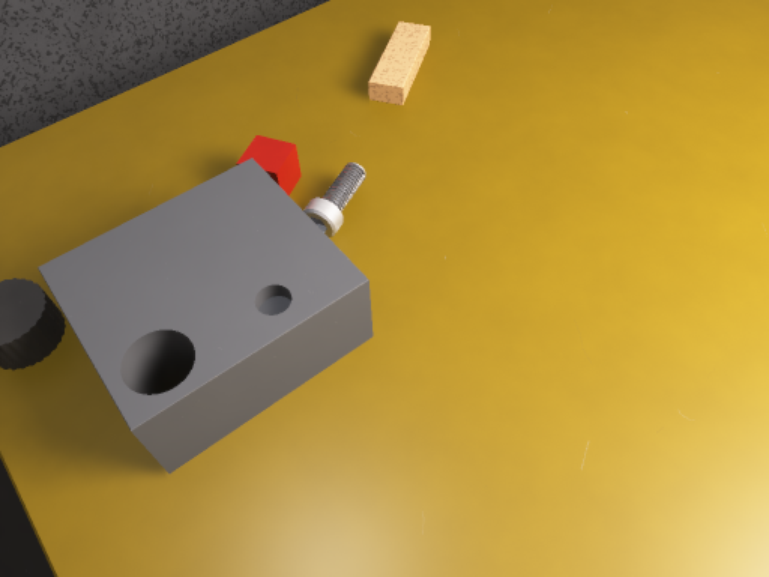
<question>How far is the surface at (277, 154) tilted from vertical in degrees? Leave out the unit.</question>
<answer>89</answer>
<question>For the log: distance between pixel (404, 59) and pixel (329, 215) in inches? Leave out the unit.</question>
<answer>8.5</answer>
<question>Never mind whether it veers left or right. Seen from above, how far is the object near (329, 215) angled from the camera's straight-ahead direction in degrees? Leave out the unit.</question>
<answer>28</answer>
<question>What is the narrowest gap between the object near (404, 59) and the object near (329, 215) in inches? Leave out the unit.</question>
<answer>4.3</answer>
